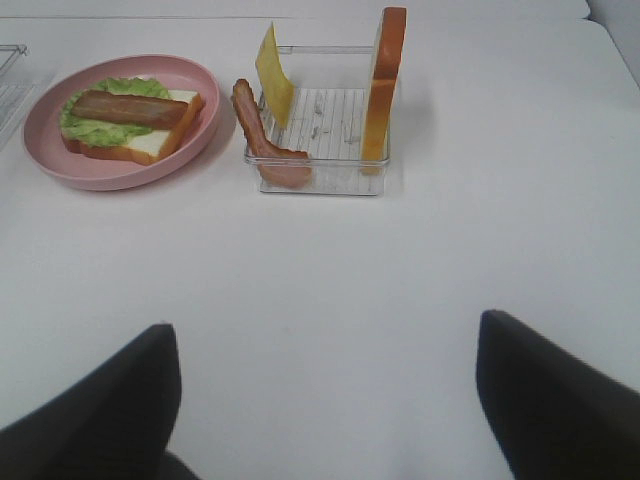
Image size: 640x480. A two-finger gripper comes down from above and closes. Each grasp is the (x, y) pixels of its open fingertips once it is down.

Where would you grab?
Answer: [[298, 193], [321, 155]]

